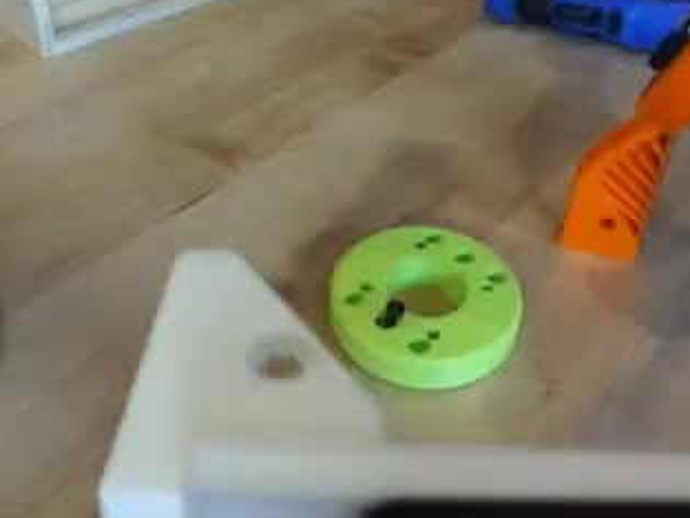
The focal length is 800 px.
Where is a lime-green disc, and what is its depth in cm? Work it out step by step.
Pixel: (427, 346)
Edges: (330, 307), (520, 307)
Size in pixels = 520 - 330 = 190 px
Actual size ~ 8.8 cm
Depth = focal length * actual size / size in pixels = 800 * 8.8 / 190 = 37.1 cm
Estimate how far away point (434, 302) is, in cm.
39.1
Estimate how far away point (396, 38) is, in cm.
61.7
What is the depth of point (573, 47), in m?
0.62
